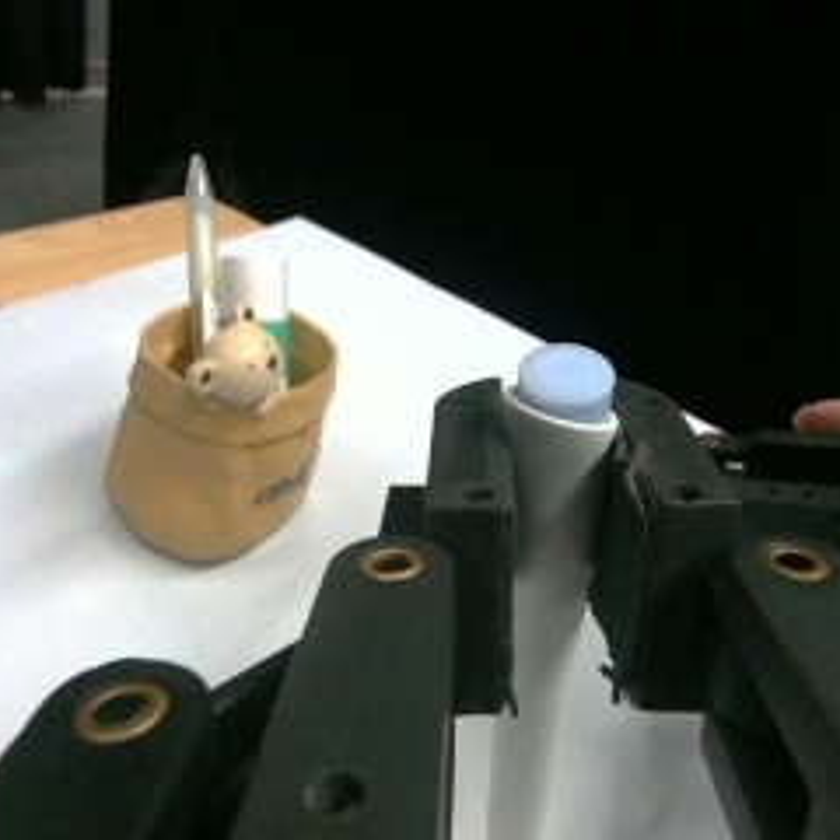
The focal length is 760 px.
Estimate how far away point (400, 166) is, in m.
1.25
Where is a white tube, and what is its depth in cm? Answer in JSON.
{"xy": [561, 421], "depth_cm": 9.2}
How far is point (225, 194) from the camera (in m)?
1.40
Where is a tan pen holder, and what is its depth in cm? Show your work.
Pixel: (211, 467)
Opposite edges: (125, 407), (315, 456)
Size in the image = √((315 − 125)² + (456 − 407)²) = 196 px
Actual size ≈ 7.2 cm
Depth = focal length × actual size ÷ size in the image = 760 × 7.2 ÷ 196 = 27.9 cm
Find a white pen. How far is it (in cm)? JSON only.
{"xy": [201, 190], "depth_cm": 29.2}
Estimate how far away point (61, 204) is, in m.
1.75
